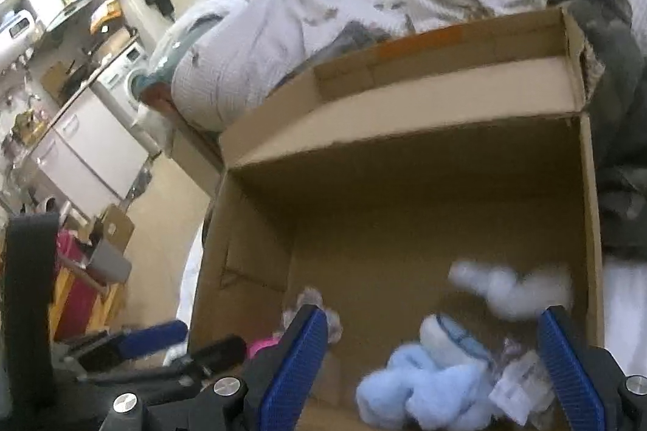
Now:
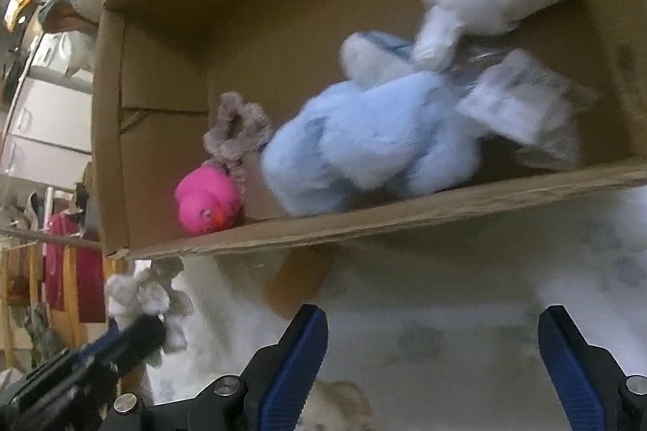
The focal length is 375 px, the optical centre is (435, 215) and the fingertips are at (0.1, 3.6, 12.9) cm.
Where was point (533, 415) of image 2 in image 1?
out of view
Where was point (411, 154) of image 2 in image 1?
[454, 417]
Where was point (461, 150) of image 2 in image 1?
[482, 418]
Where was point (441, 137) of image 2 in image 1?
[474, 409]
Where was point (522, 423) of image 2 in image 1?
out of view
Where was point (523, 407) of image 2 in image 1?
out of view
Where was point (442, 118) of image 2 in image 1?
[477, 399]
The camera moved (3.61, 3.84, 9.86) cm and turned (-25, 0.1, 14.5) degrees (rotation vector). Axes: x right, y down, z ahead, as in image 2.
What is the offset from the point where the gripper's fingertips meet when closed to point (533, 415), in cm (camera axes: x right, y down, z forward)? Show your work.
In image 1: out of view, so can't triangulate
Depth by eye ≈ 14.0 cm
Right of the camera ≈ 4.2 cm
Down from the camera ≈ 8.5 cm
Offset = (right, down, depth) - fingertips = (4.2, 8.5, 14.0) - (0.1, 3.6, 12.9) = (4.1, 4.9, 1.1) cm
Between the fingers? no
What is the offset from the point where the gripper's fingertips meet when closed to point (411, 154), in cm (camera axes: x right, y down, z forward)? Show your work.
In image 1: (454, 417)
Lens distortion: too large to triangulate
Depth by eye ≈ 12.2 cm
Right of the camera = (x - centre x) * depth / focal length = (411 - 435) * 12.2 / 375 = -0.8 cm
Down from the camera = (y - centre y) * depth / focal length = (154 - 215) * 12.2 / 375 = -2.0 cm
Offset = (right, down, depth) - fingertips = (-0.8, -2.0, 12.2) - (0.1, 3.6, 12.9) = (-0.9, -5.6, -0.7) cm
Between the fingers? no
